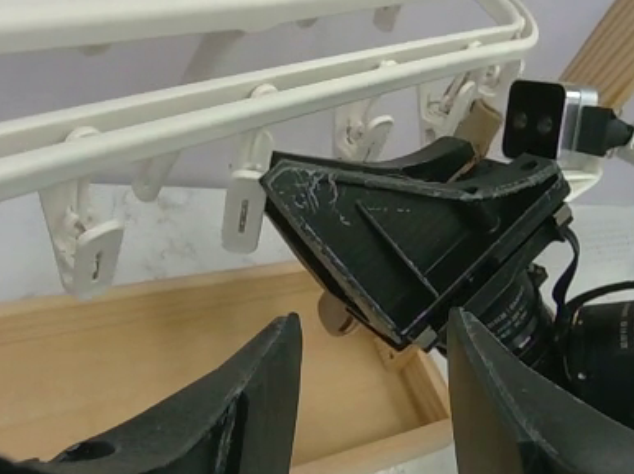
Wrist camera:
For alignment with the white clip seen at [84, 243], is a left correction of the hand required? Yes.
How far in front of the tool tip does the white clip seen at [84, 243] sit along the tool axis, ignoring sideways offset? 1.6 inches.
